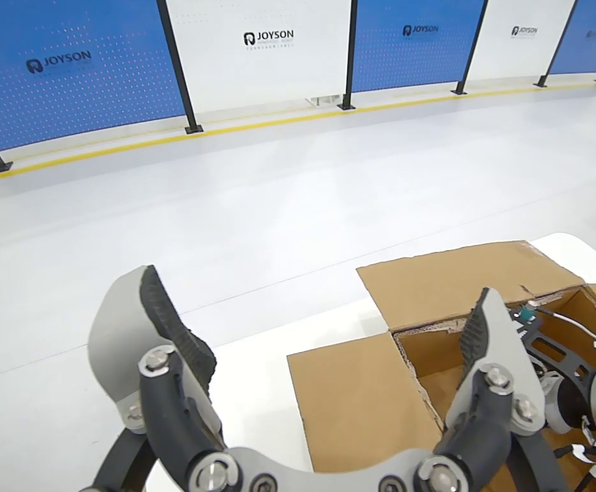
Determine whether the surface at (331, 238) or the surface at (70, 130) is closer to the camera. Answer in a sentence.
Of the surface at (70, 130) and the surface at (331, 238), the one nearer the lens is the surface at (331, 238).

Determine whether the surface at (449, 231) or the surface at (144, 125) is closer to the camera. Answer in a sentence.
Of the surface at (144, 125) and the surface at (449, 231), the one nearer the lens is the surface at (449, 231).

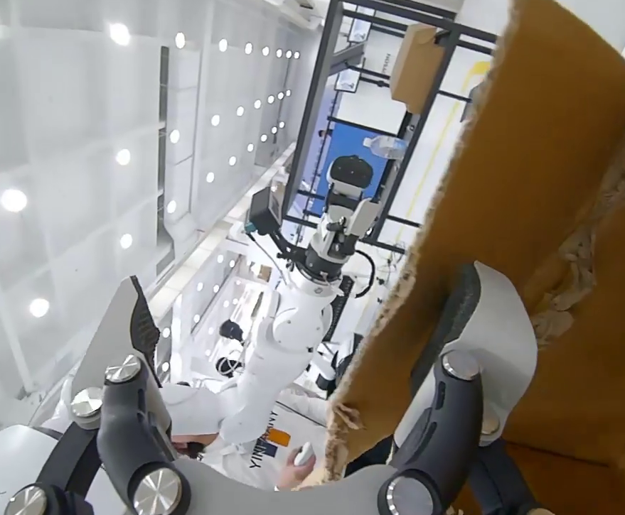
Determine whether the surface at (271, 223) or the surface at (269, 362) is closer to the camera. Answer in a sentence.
Of the surface at (269, 362) and the surface at (271, 223), the one nearer the lens is the surface at (271, 223).

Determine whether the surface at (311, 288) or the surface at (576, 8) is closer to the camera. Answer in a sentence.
Of the surface at (576, 8) and the surface at (311, 288), the one nearer the lens is the surface at (311, 288).

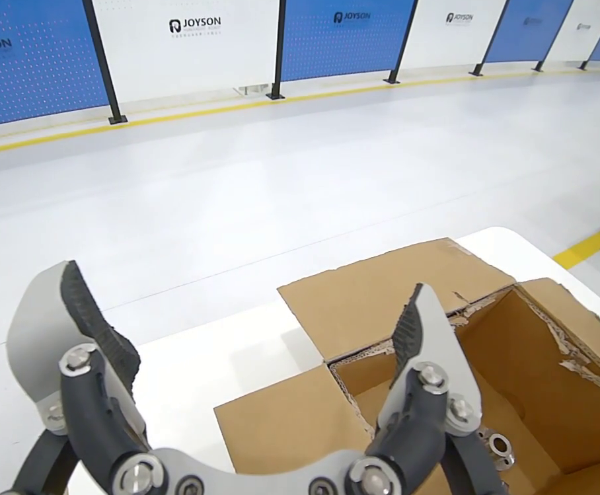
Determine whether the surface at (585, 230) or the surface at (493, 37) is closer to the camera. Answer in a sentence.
Of the surface at (493, 37) and the surface at (585, 230), the one nearer the lens is the surface at (585, 230).

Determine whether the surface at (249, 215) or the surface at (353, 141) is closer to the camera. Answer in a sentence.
Of the surface at (353, 141) and the surface at (249, 215), the one nearer the lens is the surface at (249, 215).

